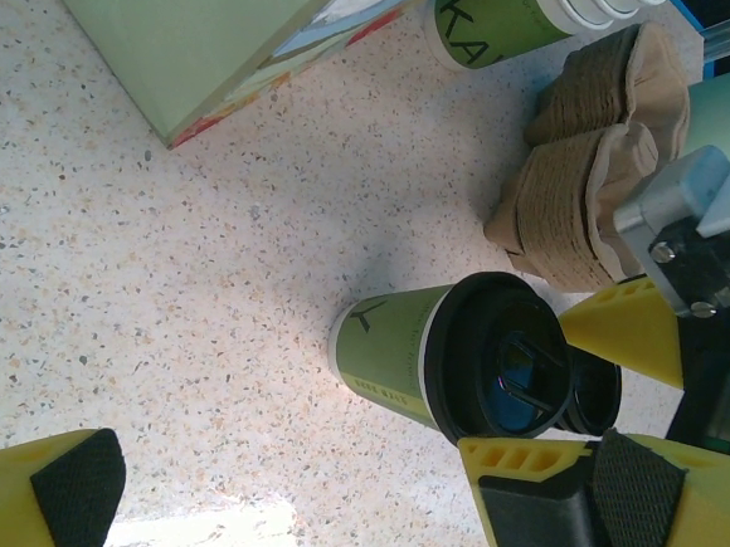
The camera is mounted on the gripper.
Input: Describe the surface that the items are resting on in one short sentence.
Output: The items rest on a pale, speckled countertop that looks like terrazzo.
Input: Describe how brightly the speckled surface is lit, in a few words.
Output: Brightly lit, with a glare patch near the bottom
Input: Can you tell how far the cup at 383,360 is from the camera?
Output: 9.9 inches
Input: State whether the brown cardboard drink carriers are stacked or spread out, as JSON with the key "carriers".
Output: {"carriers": "stacked"}
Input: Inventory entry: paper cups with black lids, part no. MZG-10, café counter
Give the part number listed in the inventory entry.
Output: MZG-10
Input: Judging by depth only, is the spot at pixel 102,532 nearer to the viewer than the spot at pixel 93,335? Write 1 for yes and 0 for no.
Output: 1
